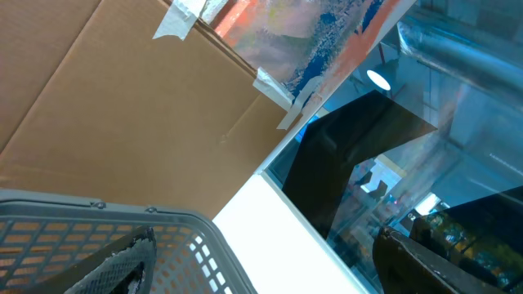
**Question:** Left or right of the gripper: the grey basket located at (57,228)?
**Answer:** Left

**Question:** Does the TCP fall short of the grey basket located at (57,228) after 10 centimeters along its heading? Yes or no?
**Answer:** Yes

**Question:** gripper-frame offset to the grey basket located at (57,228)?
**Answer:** 30.6 centimeters left, 20.7 centimeters down, 22.6 centimeters forward

